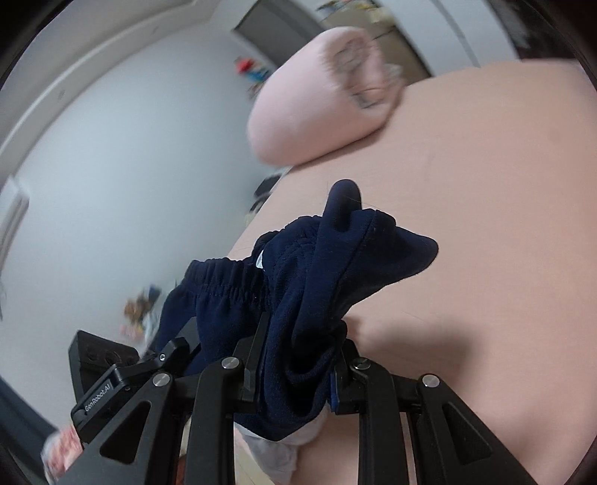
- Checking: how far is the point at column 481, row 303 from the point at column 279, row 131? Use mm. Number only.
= 865
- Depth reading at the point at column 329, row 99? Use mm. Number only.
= 599
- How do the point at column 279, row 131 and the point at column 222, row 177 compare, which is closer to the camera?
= point at column 279, row 131
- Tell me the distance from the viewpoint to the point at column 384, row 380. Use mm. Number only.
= 68
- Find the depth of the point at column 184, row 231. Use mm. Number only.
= 1860
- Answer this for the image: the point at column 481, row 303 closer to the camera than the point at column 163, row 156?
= Yes.
